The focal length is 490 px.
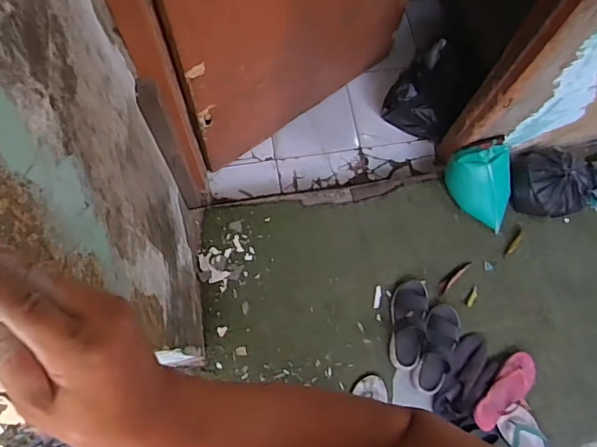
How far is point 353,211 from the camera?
59.93 inches

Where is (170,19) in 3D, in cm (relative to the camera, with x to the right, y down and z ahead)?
(-24.6, -39.2, 90.5)

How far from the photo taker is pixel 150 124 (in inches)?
38.94

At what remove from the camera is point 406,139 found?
67.06 inches

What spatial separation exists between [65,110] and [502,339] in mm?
1390

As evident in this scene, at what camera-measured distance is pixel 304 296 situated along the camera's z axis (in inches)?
57.83

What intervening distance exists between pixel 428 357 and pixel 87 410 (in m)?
1.261

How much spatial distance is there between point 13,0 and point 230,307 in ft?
3.639

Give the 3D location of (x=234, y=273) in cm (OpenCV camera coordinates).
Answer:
(-19.1, 14.5, 145.5)

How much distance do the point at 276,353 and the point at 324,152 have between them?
0.694m

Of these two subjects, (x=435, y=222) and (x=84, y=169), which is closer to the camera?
(x=84, y=169)

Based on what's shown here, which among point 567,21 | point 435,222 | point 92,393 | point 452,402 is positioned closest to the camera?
point 92,393

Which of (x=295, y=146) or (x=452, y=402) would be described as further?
(x=295, y=146)

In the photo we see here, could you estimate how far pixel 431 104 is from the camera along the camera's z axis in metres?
1.740

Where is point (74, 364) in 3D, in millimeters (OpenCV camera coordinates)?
(-115, 72, 253)

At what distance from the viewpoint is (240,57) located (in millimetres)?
1155

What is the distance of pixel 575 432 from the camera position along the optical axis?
1.470m

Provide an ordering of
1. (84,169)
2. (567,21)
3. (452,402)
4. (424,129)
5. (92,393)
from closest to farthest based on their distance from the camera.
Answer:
1. (92,393)
2. (84,169)
3. (567,21)
4. (452,402)
5. (424,129)

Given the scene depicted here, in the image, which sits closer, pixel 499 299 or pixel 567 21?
pixel 567 21

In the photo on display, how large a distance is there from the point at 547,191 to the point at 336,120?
0.716 meters

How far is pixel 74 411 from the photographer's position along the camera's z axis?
265mm

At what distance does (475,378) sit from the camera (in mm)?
1394

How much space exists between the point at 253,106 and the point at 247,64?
0.684 feet
